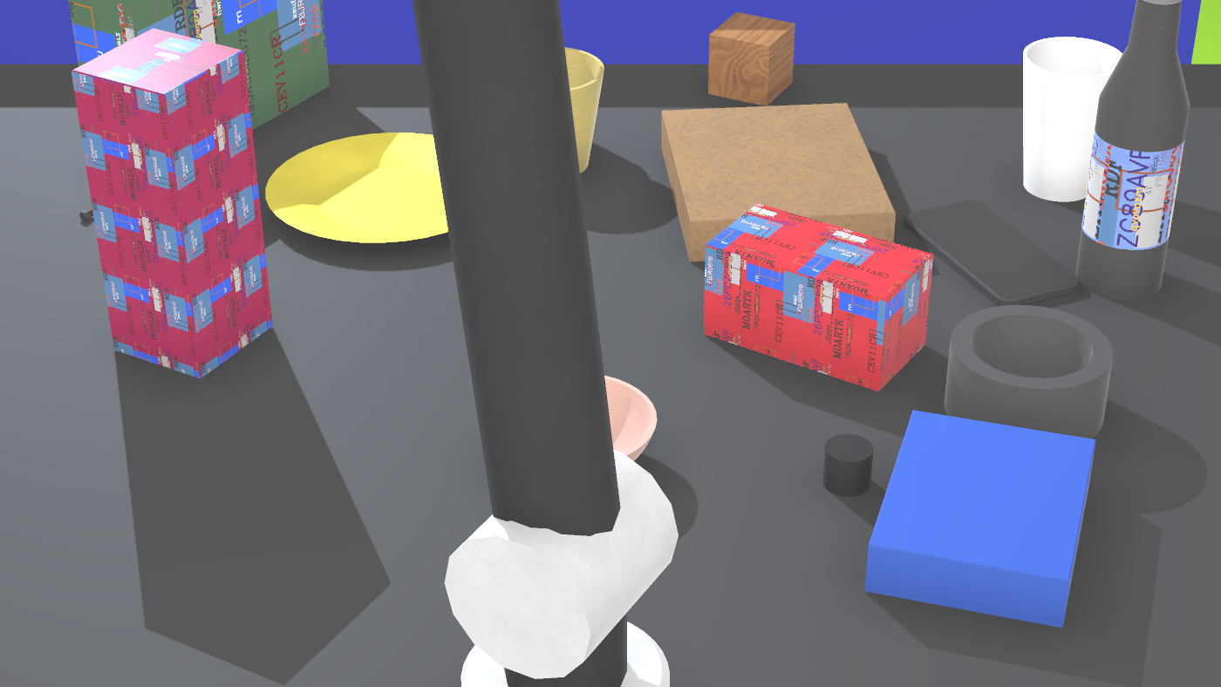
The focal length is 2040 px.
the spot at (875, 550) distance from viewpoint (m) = 1.13
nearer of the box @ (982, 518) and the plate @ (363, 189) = box
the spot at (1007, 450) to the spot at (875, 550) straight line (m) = 0.13
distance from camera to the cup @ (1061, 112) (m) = 1.50
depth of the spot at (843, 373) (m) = 1.33
